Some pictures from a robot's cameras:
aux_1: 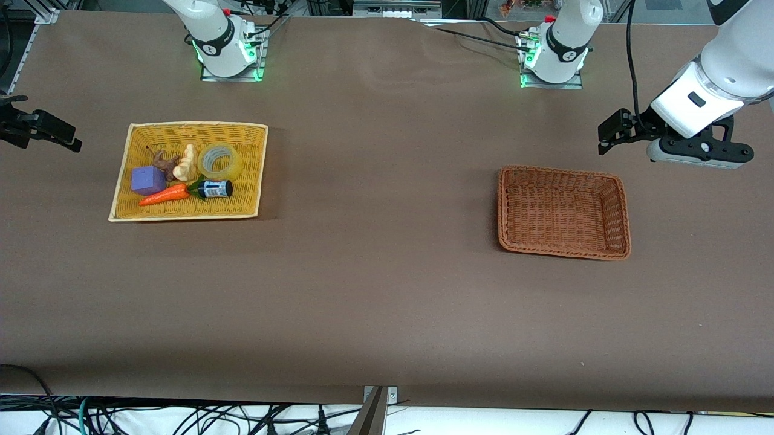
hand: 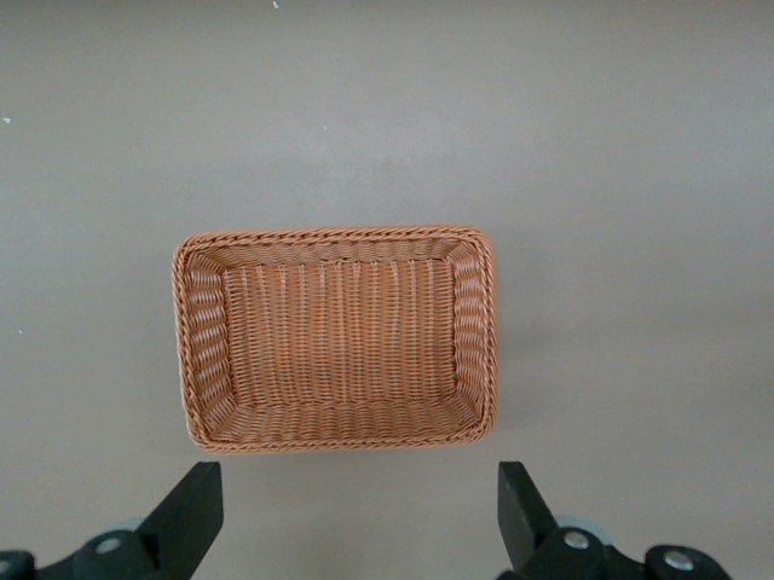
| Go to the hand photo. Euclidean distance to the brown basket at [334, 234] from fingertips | 36cm |
